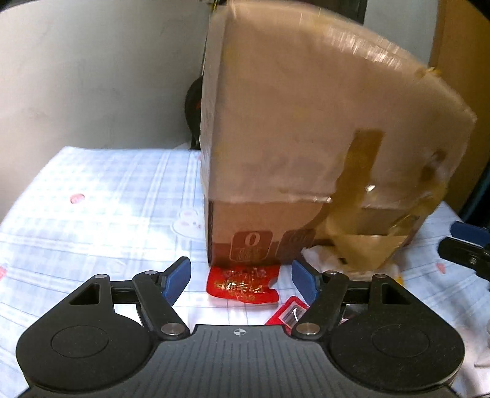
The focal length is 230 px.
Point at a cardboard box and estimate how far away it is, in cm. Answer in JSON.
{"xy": [306, 138], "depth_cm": 13.1}
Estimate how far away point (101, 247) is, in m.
0.214
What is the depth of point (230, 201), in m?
0.156
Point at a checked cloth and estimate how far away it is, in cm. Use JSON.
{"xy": [92, 199], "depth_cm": 26.8}
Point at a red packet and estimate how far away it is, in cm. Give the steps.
Location: (243, 283)
Opposite edges: (206, 285), (272, 284)
Size in the image = sqrt((272 - 206)^2 + (285 - 284)^2) = 66 px
True size: about 6.2 cm
Distance from the camera = focal length * true size / size in the image = 230 * 6.2 / 66 = 21.6 cm
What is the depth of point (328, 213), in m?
0.178
